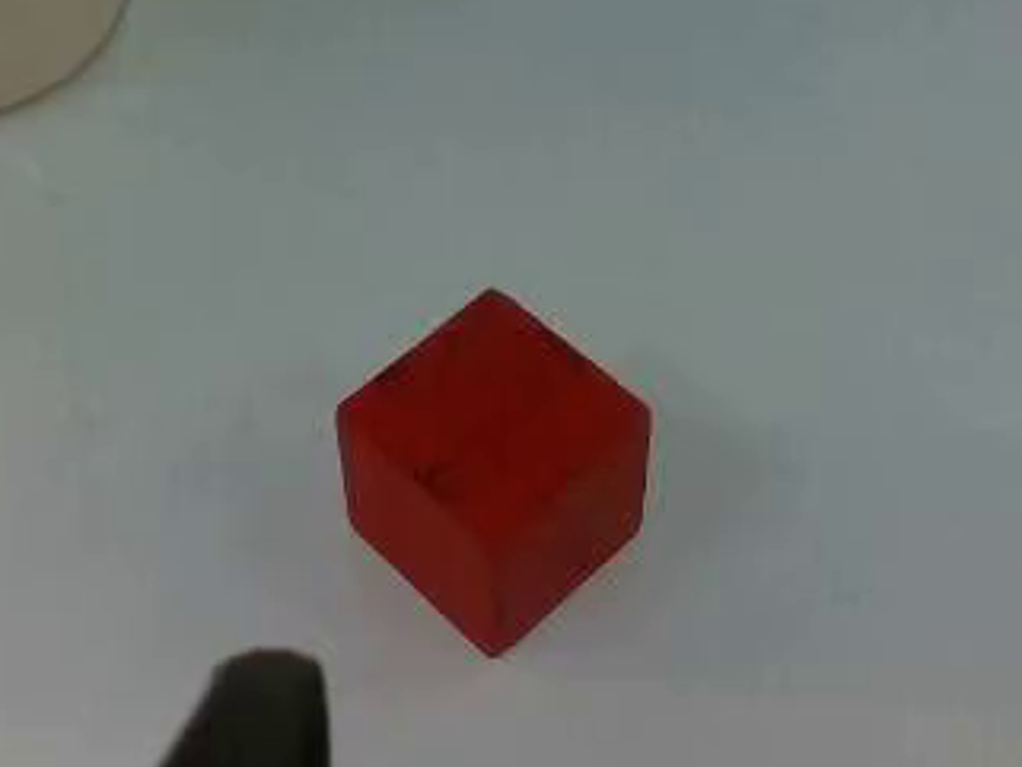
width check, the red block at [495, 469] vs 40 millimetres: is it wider yes
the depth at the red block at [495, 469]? 0.399 metres
